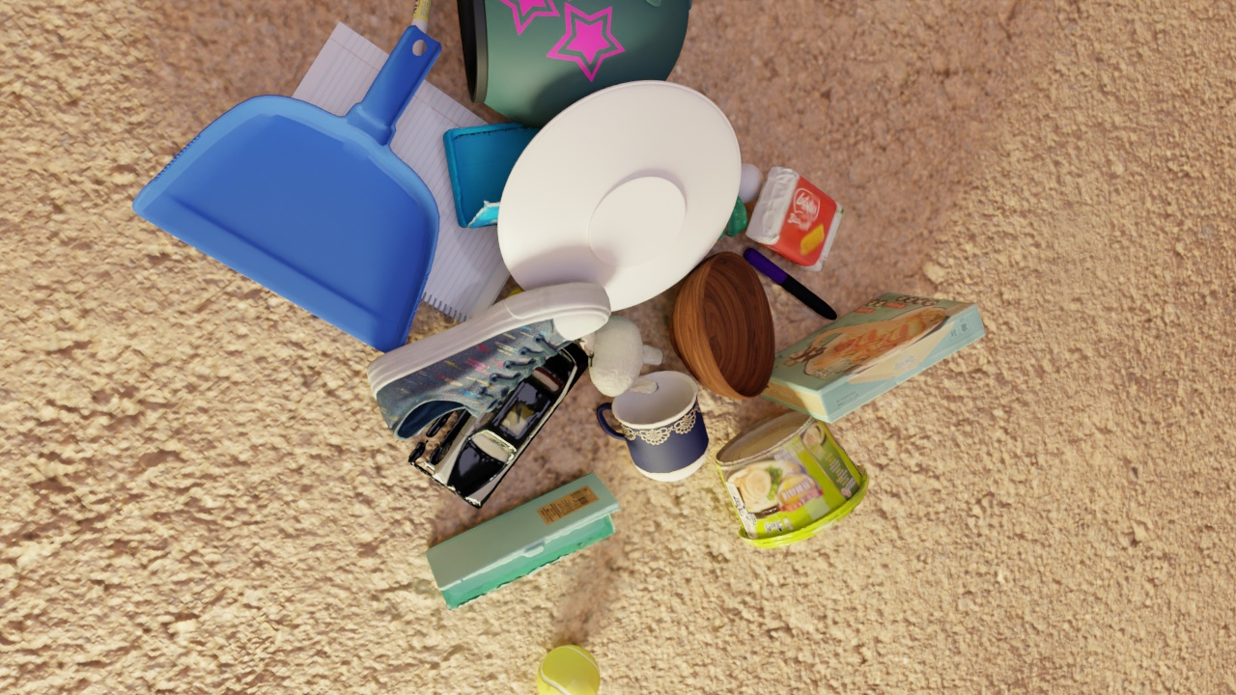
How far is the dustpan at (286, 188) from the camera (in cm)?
76.3
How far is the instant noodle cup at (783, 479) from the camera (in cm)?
91.4
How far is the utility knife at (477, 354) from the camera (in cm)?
84.7
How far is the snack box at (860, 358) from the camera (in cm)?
91.7
